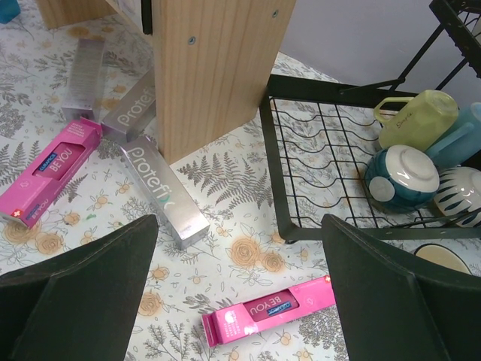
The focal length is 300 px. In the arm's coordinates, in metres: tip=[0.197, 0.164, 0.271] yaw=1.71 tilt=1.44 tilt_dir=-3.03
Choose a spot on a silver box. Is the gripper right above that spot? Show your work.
Silver box: at (149, 168)
Where the gripper would land: (200, 309)
Offset right in the picture ≈ -0.087 m
Offset up in the picture ≈ 0.173 m
Picture right, in the arm's axes = (cos(yaw), sin(yaw)) = (cos(1.71), sin(1.71)) = (-0.139, 0.990)
Picture up, in the arm's axes = (-sin(yaw), cos(yaw)) = (-0.990, -0.139)
Move = offset right × picture right + offset up × picture up = -0.087 × (-0.139, 0.990) + 0.173 × (-0.990, -0.139) = (-0.159, -0.110) m
New position = tip + move = (0.197, 0.164) + (-0.159, -0.110) = (0.038, 0.054) m
Distance to move = √((-0.159)² + (-0.110)²) = 0.193 m
Lined up (within 0.02 m)? 0.193 ≥ 0.02, so no
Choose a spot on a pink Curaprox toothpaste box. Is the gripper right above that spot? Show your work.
Pink Curaprox toothpaste box: at (27, 198)
Where the gripper would land: (200, 309)
Offset right in the picture ≈ -0.223 m
Offset up in the picture ≈ 0.111 m
Picture right, in the arm's axes = (cos(yaw), sin(yaw)) = (cos(1.71), sin(1.71)) = (-0.139, 0.990)
Picture up, in the arm's axes = (-sin(yaw), cos(yaw)) = (-0.990, -0.139)
Move = offset right × picture right + offset up × picture up = -0.223 × (-0.139, 0.990) + 0.111 × (-0.990, -0.139) = (-0.079, -0.236) m
New position = tip + move = (0.197, 0.164) + (-0.079, -0.236) = (0.118, -0.072) m
Distance to move = √((-0.079)² + (-0.236)²) = 0.249 m
Lined up (within 0.02 m)? 0.249 ≥ 0.02, so no
